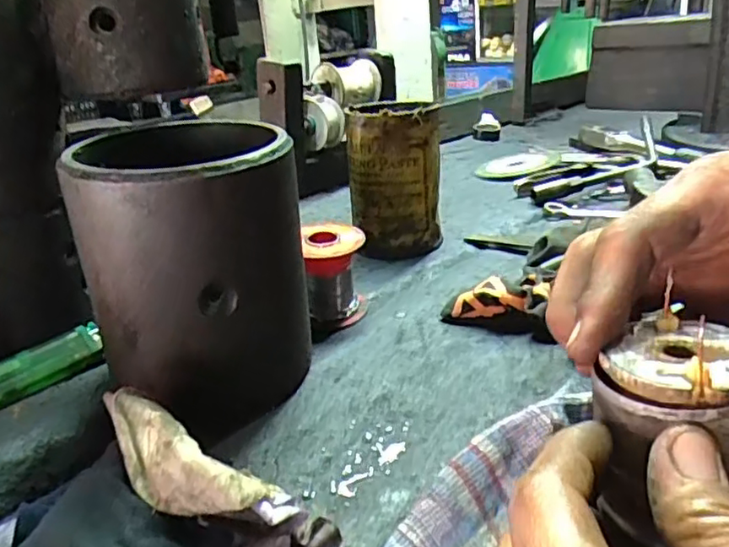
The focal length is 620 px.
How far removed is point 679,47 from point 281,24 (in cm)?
74.1

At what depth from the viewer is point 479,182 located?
27.65 inches

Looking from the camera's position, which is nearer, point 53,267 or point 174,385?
point 174,385

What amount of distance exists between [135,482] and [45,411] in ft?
0.399

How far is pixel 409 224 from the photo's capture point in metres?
0.495

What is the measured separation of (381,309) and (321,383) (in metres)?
0.088

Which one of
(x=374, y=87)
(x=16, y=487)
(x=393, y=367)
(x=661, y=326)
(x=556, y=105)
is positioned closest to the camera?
(x=661, y=326)

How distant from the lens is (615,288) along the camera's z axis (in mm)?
208

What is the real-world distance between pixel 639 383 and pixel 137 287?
0.682 feet

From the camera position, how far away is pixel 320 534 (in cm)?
24.2

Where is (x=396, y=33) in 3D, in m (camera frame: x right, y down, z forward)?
(0.052, -0.395, 1.021)

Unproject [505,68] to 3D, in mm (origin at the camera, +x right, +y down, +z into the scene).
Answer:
(477, -690, 2095)

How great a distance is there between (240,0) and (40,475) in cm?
105.2

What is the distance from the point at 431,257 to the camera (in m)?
0.497

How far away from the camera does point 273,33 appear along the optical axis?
3.922 ft

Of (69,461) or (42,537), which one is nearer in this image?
(42,537)

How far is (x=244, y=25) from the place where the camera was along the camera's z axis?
1.170 m

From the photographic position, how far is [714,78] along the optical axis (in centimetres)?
67.5

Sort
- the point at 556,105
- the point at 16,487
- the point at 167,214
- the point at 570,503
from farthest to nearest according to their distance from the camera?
the point at 556,105 > the point at 16,487 > the point at 167,214 > the point at 570,503

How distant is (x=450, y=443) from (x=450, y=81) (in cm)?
203.2

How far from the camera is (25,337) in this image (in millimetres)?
363

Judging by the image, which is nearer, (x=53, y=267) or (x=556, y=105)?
(x=53, y=267)

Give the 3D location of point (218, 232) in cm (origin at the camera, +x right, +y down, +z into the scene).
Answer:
(-6.5, -1.8, 27.6)
